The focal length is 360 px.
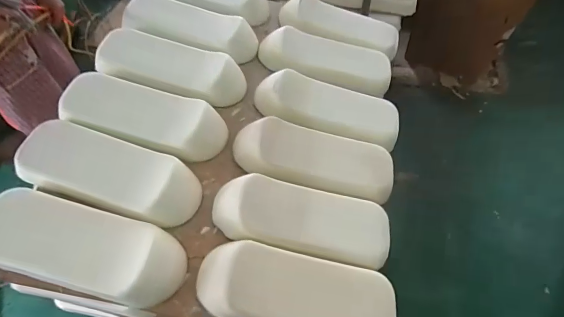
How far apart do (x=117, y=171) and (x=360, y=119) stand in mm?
747

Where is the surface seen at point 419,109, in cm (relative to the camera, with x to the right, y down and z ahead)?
(79.4, -28.1, 209.1)

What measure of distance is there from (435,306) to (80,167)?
1275 mm

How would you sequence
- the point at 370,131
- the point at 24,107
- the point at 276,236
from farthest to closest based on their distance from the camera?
the point at 24,107, the point at 370,131, the point at 276,236

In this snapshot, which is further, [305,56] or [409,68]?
[409,68]

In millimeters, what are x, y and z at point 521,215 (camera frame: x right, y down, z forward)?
(1058, 251, 1600)

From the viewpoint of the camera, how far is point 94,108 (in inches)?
35.19

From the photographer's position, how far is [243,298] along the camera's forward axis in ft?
2.439

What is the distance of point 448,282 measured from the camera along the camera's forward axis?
1.339m

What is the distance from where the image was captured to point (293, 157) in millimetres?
941

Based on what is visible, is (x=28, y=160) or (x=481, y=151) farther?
(x=481, y=151)

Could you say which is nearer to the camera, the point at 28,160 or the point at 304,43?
the point at 28,160

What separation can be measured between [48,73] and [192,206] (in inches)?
35.59

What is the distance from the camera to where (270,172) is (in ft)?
3.078

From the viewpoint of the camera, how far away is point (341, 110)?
39.63 inches

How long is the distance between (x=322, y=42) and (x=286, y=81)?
0.733 feet

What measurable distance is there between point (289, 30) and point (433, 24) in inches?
48.99

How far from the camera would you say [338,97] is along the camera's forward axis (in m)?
1.000

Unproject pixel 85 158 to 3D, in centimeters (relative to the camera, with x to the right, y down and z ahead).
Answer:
(-56.2, -0.1, 104.2)

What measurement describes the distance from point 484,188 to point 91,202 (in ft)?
5.419

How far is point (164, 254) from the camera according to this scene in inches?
29.52

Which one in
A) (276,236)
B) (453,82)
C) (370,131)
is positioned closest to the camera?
(276,236)

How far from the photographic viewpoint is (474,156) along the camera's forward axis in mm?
1872
